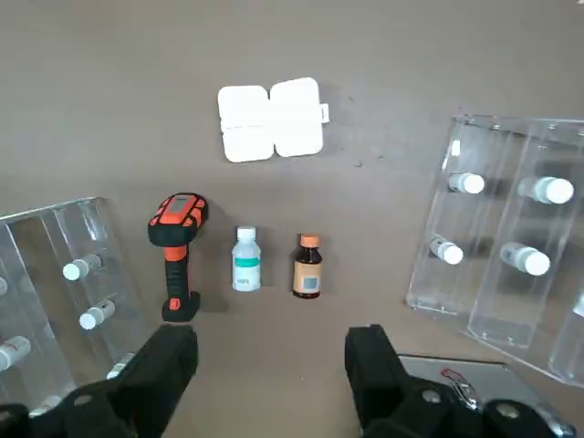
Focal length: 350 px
Tell me the width of the white bottle near column 246, row 253 in the real world. around 1.6 in
